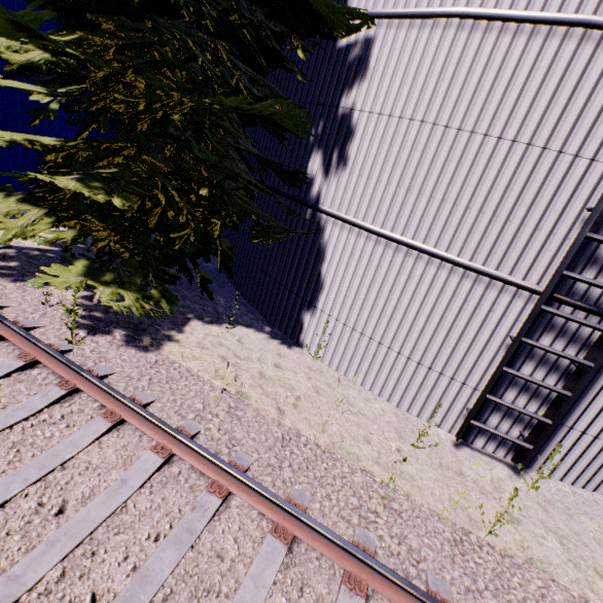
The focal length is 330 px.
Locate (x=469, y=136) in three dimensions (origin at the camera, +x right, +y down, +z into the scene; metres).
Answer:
(2.39, -2.35, 4.65)

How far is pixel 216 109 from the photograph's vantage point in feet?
19.8

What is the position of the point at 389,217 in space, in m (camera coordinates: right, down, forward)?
(1.46, -1.40, 5.44)

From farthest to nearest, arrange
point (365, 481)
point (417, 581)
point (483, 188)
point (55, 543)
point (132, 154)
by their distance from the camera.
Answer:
point (132, 154), point (483, 188), point (365, 481), point (417, 581), point (55, 543)

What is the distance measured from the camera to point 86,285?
6561 mm

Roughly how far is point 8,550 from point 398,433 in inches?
189

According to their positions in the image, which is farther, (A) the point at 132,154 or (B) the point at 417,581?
(A) the point at 132,154

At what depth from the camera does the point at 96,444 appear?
3593 millimetres

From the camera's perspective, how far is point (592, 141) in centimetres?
411

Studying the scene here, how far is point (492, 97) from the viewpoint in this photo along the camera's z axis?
443 cm

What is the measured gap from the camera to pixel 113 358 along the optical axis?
4.86 m

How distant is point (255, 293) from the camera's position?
312 inches

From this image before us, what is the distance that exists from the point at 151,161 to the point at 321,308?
447cm

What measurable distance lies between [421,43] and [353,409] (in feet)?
18.9

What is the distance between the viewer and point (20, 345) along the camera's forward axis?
4391 mm

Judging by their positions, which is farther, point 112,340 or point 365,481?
point 112,340

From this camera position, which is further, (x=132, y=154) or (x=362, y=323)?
(x=132, y=154)

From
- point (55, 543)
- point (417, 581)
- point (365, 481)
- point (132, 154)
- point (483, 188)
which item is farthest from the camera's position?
point (132, 154)

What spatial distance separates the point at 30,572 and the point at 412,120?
21.6ft

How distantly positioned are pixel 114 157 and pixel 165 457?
18.5 ft

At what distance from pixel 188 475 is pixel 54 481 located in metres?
1.23

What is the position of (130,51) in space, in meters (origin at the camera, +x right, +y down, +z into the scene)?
(-2.94, -4.28, 5.51)

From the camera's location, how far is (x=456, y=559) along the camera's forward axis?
12.0ft
